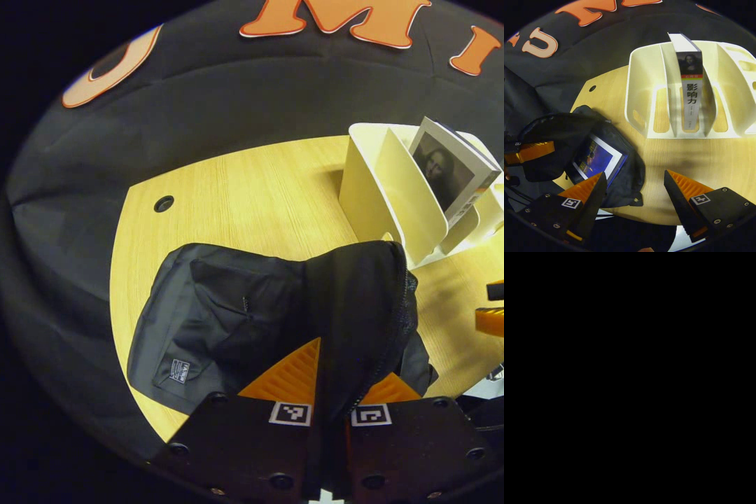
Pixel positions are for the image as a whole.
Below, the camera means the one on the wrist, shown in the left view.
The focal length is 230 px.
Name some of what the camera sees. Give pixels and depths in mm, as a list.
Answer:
- black bag (217, 321): 290 mm
- small label (179, 371): 249 mm

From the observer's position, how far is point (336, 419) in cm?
5.8

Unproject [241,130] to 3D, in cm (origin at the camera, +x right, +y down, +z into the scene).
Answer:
(-5.3, -34.1, 49.4)

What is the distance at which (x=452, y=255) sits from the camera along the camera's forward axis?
0.325m

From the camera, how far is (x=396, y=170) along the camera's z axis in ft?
1.011

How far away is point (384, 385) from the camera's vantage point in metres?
0.071

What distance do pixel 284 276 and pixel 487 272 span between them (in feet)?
1.508

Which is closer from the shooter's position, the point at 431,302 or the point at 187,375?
the point at 187,375

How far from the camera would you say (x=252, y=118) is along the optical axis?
18.09 inches

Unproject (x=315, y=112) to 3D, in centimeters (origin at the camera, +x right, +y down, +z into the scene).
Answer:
(12.5, -40.4, 45.5)

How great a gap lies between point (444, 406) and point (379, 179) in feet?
1.470

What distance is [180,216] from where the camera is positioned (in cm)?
50.1

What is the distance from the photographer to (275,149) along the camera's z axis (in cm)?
56.3

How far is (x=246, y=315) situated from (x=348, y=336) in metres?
0.202

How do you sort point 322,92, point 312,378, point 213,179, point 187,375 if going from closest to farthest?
1. point 312,378
2. point 187,375
3. point 322,92
4. point 213,179

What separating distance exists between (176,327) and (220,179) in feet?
1.336

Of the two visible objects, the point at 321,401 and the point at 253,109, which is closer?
the point at 321,401

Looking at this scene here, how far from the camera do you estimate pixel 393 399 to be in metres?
0.061
